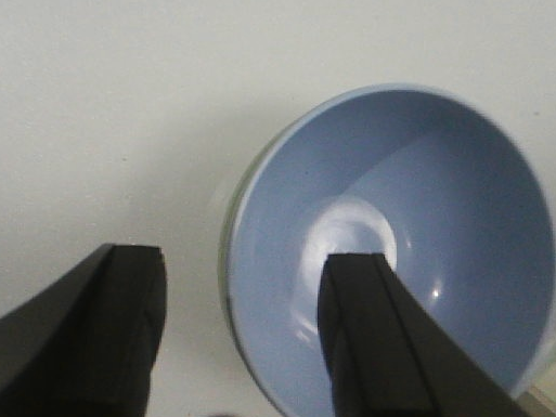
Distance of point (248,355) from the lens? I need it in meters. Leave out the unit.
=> 0.189
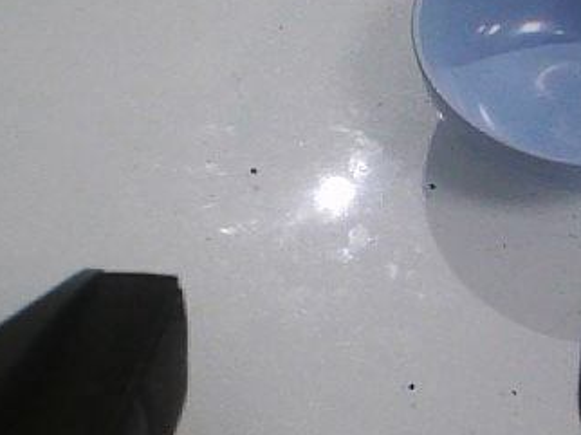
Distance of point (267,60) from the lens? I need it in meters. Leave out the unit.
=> 0.420
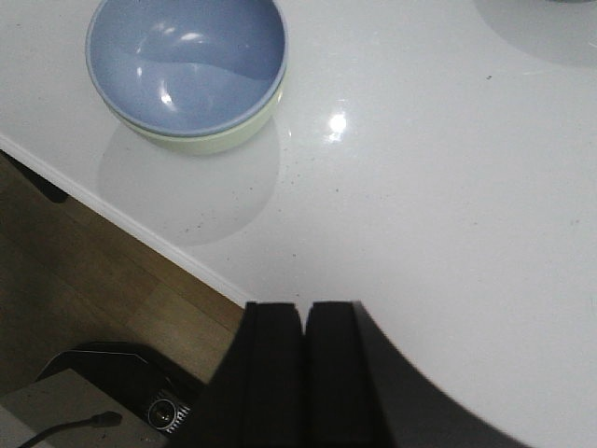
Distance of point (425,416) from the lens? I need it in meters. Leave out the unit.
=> 0.073
